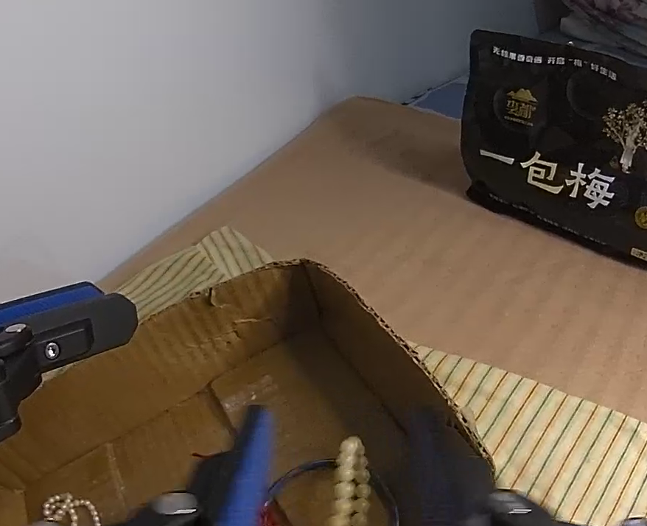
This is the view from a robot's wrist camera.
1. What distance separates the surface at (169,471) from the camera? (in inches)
The camera sees the surface at (169,471) at a depth of 9.0 in.
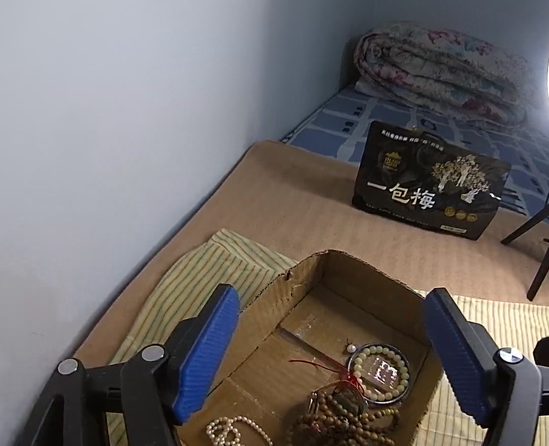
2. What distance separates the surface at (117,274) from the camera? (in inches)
The camera sees the surface at (117,274) at a depth of 14.0 in.
